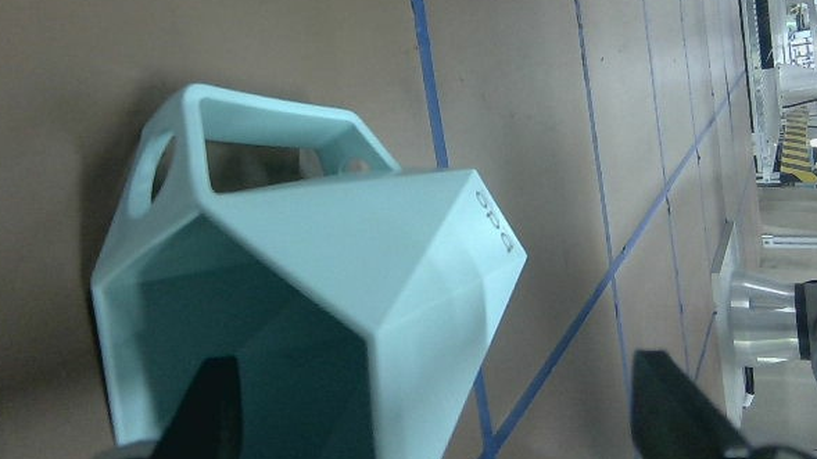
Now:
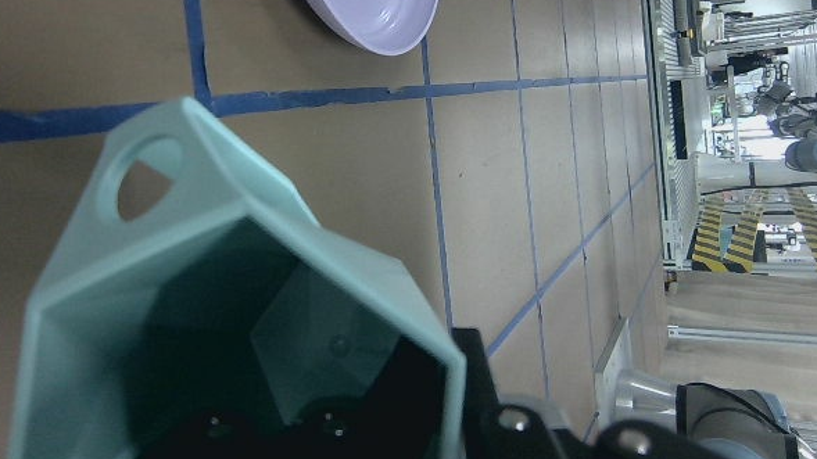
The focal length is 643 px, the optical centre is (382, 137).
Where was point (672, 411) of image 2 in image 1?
[790, 308]
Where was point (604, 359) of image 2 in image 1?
[718, 260]
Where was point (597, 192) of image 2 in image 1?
[703, 93]
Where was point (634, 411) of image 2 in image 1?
[752, 310]
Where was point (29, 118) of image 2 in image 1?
out of view
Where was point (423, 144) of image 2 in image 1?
[573, 24]
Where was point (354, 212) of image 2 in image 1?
[526, 85]
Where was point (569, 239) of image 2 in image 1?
[686, 137]
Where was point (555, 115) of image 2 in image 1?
[669, 9]
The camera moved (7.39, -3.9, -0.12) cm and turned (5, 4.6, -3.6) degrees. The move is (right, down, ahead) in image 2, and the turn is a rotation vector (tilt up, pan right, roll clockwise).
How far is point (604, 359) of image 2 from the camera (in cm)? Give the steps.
Same point in image 1: (718, 260)
Lens distortion: small
With the camera's turn undone = (718, 260) rotated by (-5, -4.6, 3.6) degrees = (651, 333)
Shift in x = 651 - 604 = 47 px
Pixels from centre = 651 - 382 = 269 px
Depth = (focal length * move right - pixels from centre * move ahead) / shift = (643 * 7.39 - 269 * (-0.12)) / 47 = (4751.77 - (-32.28)) / 47 = 4784.05 / 47 = 101.8 cm
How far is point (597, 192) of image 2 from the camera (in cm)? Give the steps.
Same point in image 1: (703, 93)
Lens distortion: small
With the camera's turn undone = (703, 93) rotated by (-5, -4.6, 3.6) degrees = (641, 168)
Shift in x = 641 - 597 = 44 px
Pixels from centre = 641 - 382 = 259 px
Depth = (focal length * move right - pixels from centre * move ahead) / shift = (643 * 7.39 - 259 * (-0.12)) / 44 = (4751.77 - (-31.08)) / 44 = 4782.85 / 44 = 108.7 cm
